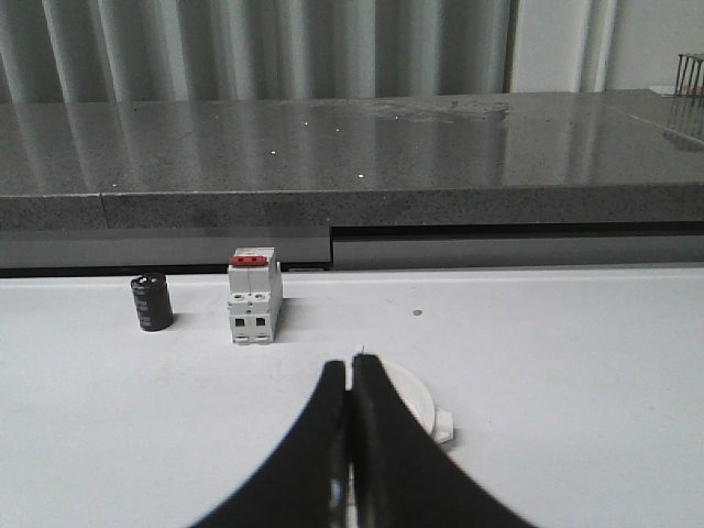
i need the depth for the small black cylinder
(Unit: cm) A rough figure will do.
48 centimeters

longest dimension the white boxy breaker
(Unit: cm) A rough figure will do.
8 centimeters

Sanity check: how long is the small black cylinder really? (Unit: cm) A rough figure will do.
5 centimeters

